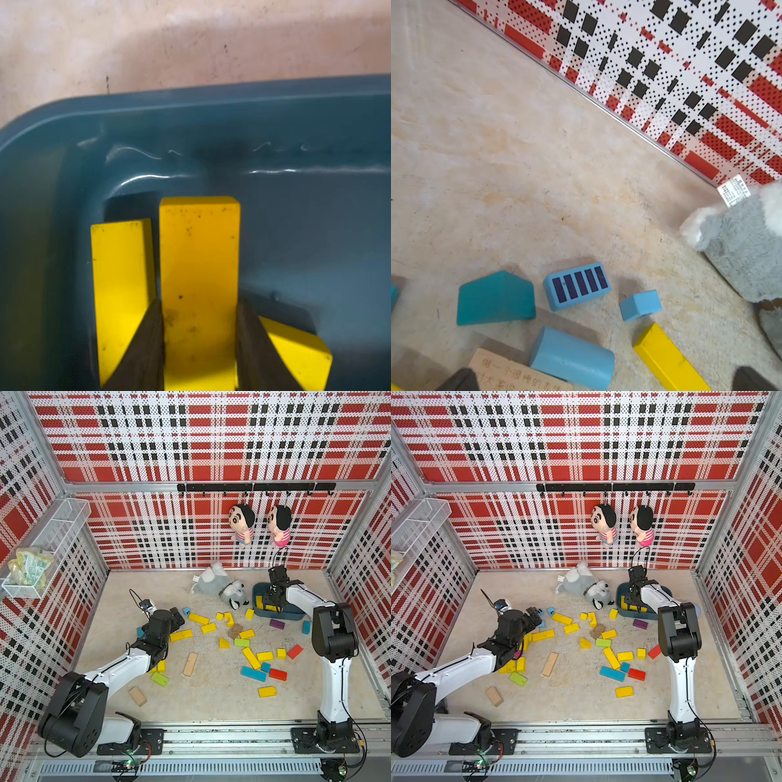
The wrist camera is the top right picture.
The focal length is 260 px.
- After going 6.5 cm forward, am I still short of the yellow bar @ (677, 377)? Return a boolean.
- True
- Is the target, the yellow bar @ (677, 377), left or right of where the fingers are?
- Right
